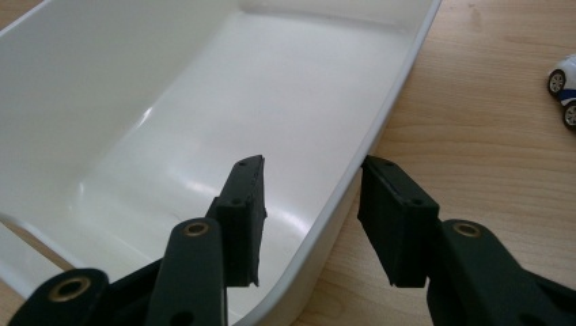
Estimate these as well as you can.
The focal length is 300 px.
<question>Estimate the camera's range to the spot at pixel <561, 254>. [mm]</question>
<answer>Approximately 144 millimetres.</answer>
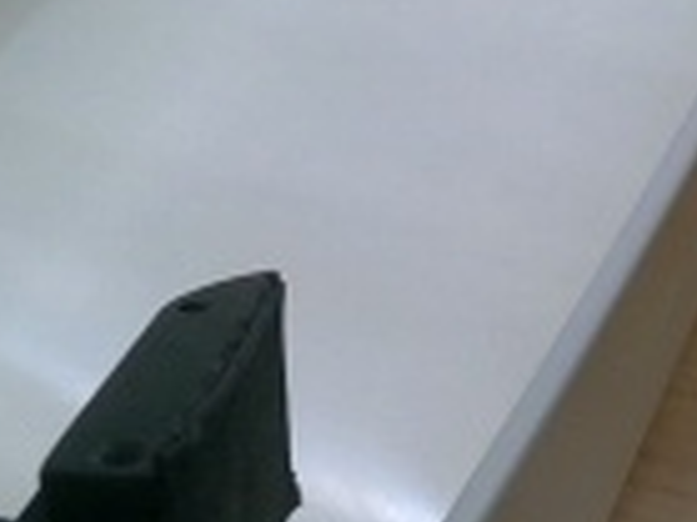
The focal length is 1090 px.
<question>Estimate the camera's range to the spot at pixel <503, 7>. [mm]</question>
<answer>Approximately 252 millimetres.</answer>
